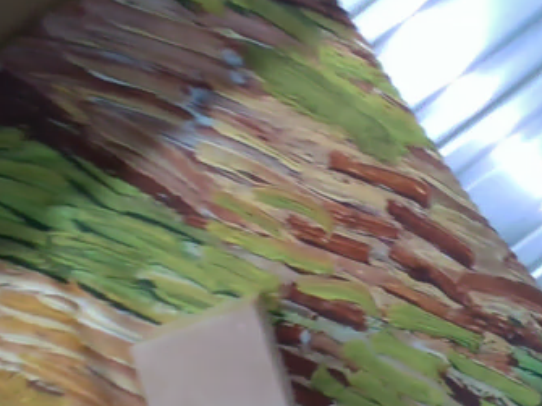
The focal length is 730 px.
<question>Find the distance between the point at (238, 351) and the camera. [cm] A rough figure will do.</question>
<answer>about 32 cm</answer>
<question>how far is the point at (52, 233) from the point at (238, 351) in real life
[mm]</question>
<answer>about 126 mm</answer>
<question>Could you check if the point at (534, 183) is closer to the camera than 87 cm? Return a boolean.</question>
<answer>true</answer>
